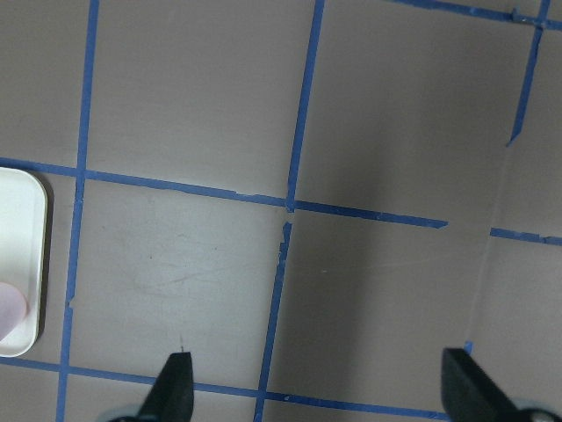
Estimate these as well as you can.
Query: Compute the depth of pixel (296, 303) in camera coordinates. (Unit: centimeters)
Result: 48.7 cm.
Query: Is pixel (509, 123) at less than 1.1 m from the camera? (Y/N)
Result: Y.
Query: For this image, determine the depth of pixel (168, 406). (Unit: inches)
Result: 4.5 in.
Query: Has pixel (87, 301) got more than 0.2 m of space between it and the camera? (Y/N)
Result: Y.
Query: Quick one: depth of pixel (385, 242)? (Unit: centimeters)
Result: 47.9 cm.
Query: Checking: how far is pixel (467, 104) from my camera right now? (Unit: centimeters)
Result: 46.0 cm.
